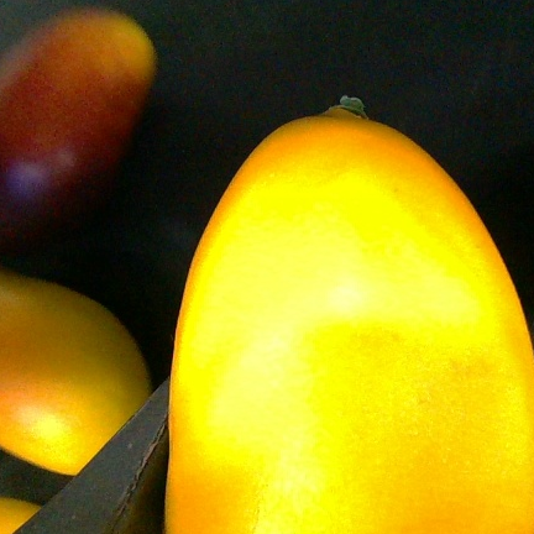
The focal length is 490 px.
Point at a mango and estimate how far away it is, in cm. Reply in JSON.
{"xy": [347, 323], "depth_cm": 6.3}
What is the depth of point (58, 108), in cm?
18.7
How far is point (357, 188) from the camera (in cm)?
6.6
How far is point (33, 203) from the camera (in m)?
0.189
